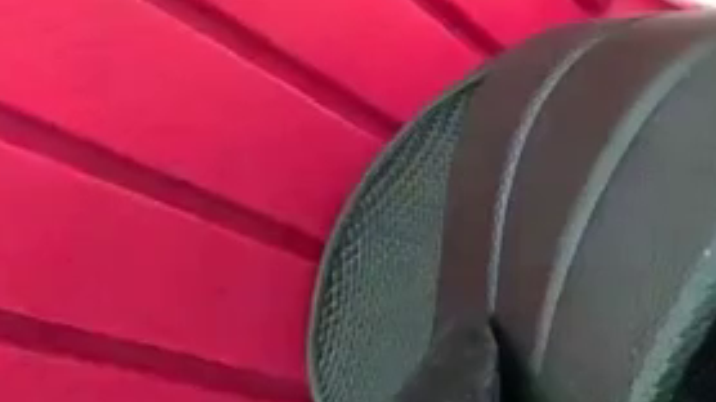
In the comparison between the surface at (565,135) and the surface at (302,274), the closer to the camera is the surface at (565,135).
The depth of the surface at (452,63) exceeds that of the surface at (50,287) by 0.046 metres.
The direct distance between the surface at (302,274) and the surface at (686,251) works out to 0.116 metres.
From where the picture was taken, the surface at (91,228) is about 0.150 metres away.
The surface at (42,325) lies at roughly 0.148 metres from the camera.
